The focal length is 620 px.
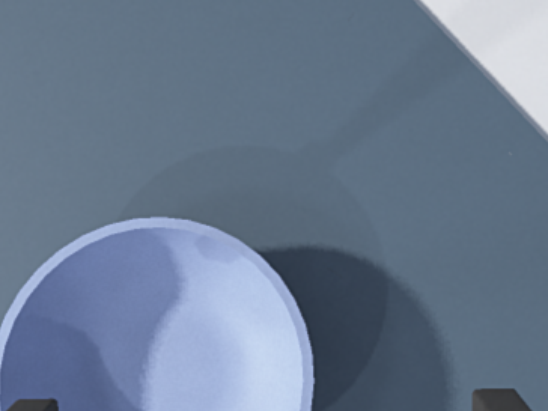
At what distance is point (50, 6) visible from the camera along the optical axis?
22.8 cm

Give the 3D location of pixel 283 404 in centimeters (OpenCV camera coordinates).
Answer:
(0.3, 5.9, 18.1)

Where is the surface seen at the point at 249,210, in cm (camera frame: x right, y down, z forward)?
(-0.8, 0.2, 21.0)

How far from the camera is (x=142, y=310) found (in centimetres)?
20.0

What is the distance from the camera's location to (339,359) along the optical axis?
0.652ft

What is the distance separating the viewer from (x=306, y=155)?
8.39 inches

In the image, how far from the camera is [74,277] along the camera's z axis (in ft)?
0.621

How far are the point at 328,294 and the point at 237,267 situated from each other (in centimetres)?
3.5

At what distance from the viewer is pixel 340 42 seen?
0.727 feet

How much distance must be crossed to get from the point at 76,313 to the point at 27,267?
2.8cm

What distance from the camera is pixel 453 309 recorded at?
201mm

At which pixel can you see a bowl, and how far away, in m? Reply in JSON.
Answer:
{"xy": [155, 383], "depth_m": 0.195}

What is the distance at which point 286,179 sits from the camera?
212 millimetres
